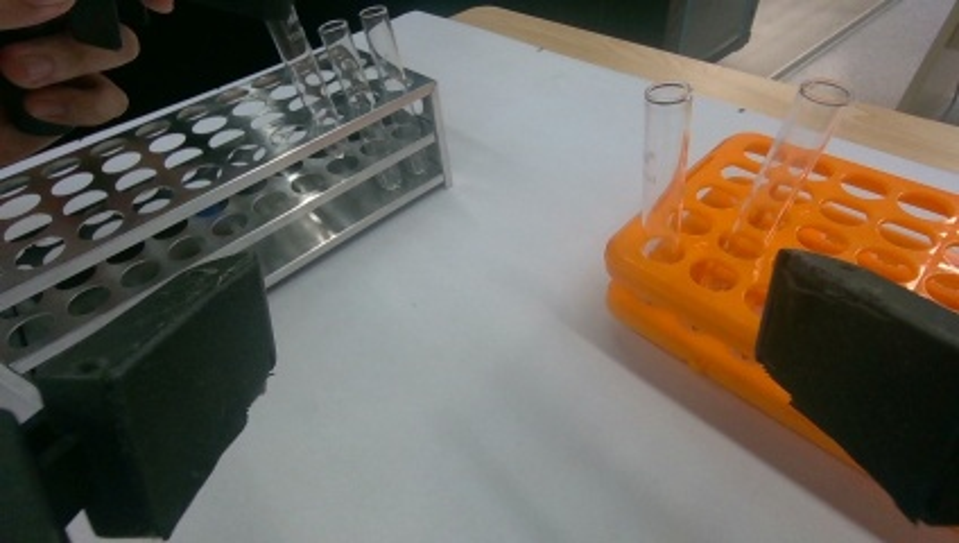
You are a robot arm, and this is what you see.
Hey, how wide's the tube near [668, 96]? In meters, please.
0.014 m
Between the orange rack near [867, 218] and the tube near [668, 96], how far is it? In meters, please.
0.115 m
